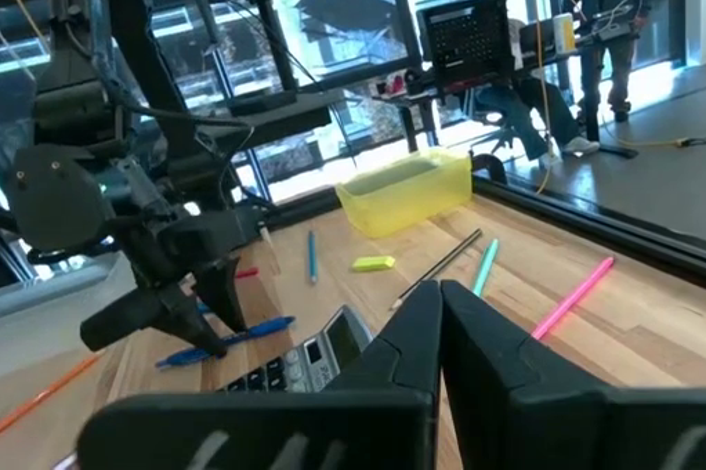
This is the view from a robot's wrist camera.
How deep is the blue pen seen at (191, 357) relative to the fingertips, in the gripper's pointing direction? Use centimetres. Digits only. 27
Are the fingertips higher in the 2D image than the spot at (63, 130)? no
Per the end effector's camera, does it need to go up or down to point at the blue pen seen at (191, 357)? down
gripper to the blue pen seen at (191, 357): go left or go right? left
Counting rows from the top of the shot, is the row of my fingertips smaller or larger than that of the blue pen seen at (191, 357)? smaller
